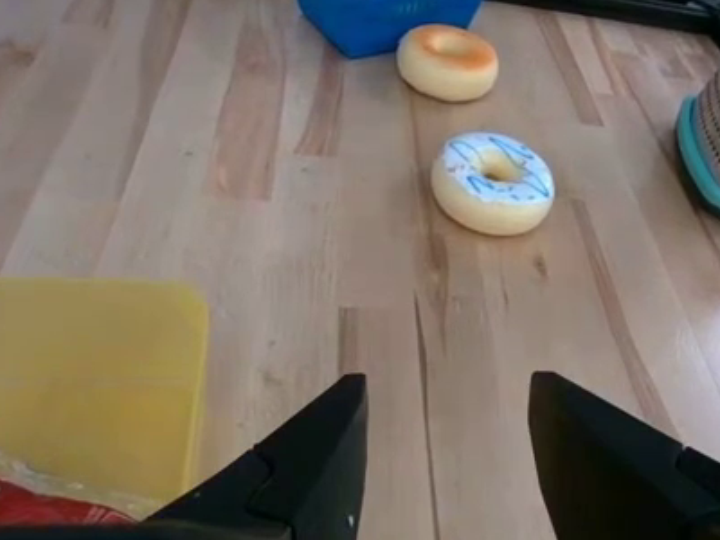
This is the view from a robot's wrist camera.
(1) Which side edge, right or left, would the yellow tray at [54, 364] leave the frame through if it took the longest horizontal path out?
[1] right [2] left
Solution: [1] right
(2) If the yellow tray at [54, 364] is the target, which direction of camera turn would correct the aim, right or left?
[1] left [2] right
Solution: [1] left
